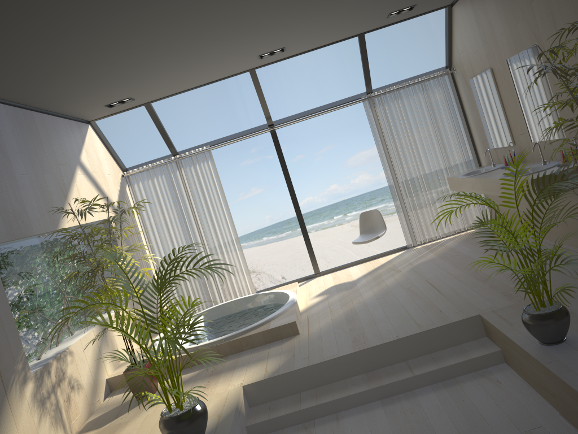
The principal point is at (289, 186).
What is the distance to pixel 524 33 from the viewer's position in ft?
14.8

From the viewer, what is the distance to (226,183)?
16.7 meters

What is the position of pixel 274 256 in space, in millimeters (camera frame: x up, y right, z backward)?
(-2354, -505, -16860)

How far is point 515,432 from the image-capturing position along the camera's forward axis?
8.66ft

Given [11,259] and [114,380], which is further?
[114,380]

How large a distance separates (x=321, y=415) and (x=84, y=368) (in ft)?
7.03

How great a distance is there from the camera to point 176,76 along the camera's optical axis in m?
5.27

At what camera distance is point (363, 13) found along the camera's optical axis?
5.14 metres

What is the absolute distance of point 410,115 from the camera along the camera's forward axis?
652cm

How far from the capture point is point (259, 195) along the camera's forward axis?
1686 cm

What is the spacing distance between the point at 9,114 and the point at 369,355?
11.9ft

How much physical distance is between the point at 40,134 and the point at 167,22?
1.94 meters

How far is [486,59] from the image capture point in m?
5.45

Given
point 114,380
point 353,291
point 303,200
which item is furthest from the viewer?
point 303,200

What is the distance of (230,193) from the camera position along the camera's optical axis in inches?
657

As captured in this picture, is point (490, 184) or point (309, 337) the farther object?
point (490, 184)

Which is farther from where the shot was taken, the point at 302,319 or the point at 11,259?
the point at 302,319

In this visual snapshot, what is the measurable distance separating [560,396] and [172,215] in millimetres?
5061

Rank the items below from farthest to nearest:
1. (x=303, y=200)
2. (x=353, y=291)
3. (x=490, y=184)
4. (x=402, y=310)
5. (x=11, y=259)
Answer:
(x=303, y=200) → (x=353, y=291) → (x=490, y=184) → (x=402, y=310) → (x=11, y=259)

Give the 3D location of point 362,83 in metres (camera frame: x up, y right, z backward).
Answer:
(3.41, 2.44, -16.57)

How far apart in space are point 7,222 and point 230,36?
2405 millimetres

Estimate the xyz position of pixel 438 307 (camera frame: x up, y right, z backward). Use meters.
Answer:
(-0.98, 1.22, -4.08)

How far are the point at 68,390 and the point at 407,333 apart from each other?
8.82 feet
